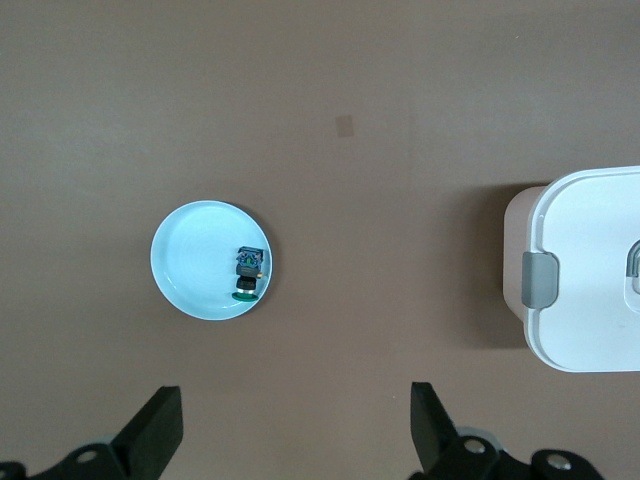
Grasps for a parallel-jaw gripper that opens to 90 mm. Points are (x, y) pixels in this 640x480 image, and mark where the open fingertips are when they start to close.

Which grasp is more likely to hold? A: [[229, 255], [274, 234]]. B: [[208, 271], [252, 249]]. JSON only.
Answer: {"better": "A", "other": "too_narrow"}

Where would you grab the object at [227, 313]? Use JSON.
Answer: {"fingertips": [[231, 285], [251, 314]]}

